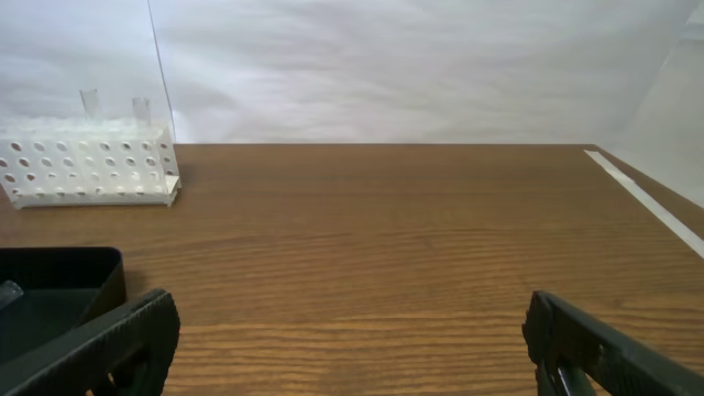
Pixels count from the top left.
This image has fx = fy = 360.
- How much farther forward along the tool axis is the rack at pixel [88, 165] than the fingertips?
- 277 millimetres
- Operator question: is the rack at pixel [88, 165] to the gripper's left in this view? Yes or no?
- yes
